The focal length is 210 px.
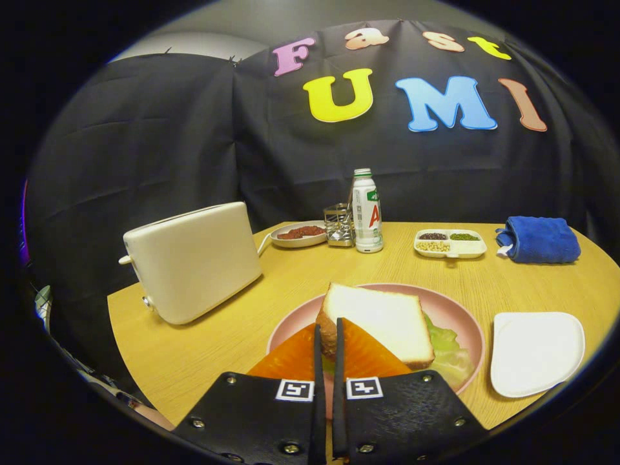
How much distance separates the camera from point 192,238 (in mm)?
275

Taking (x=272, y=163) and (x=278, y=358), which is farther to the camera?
(x=272, y=163)

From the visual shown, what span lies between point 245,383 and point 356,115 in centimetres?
90.8

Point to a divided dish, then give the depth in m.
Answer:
(450, 243), 0.374 m

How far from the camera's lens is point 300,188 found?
0.930 meters

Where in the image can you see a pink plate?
(472, 330)

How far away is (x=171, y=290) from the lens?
0.812 ft

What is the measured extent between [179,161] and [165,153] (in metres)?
0.097

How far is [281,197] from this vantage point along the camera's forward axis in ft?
3.278

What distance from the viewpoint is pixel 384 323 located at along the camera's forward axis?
0.155m

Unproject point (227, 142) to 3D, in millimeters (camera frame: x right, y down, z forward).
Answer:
(-472, -575, 1016)

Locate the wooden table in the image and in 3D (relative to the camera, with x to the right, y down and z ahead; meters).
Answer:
[215,349], at (-0.125, 0.166, 0.209)

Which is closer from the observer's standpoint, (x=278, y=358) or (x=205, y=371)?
(x=278, y=358)

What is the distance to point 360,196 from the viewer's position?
432mm

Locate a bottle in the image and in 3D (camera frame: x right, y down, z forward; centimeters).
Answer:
(367, 211), at (12.1, -5.1, 43.1)

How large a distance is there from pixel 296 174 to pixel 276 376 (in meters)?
0.924

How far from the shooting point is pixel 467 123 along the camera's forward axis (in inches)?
19.40

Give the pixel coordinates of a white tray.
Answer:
(535, 352)

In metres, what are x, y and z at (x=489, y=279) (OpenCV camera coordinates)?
(0.289, 0.084, 0.241)

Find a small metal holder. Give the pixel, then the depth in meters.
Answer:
[338, 225], 0.520 meters

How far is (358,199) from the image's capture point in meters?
0.436

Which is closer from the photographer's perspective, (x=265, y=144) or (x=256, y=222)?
(x=265, y=144)

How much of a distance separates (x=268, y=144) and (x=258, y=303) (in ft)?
2.969
